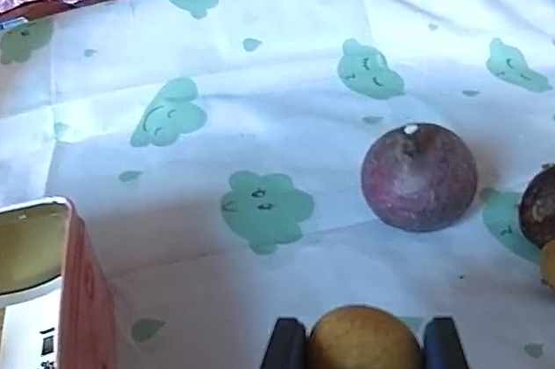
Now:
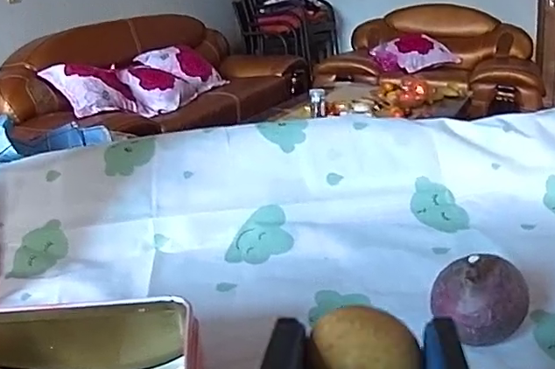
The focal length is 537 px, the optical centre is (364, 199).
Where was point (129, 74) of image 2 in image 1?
out of view
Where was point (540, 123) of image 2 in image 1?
out of view
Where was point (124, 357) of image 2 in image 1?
[17, 273]
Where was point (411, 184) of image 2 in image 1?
[338, 48]
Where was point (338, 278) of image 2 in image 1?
[256, 156]
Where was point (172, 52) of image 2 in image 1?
out of view
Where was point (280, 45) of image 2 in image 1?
out of view
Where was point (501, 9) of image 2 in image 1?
out of view
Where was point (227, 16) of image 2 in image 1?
out of view
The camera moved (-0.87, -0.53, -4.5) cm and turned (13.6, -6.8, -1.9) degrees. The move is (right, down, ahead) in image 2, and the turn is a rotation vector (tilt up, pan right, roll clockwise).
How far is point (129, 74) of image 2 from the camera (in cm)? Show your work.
Match in image 1: out of view, so can't triangulate
Depth ≈ 249.8 cm
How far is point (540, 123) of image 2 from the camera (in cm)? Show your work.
Match in image 1: out of view, so can't triangulate
Depth ≈ 50.3 cm
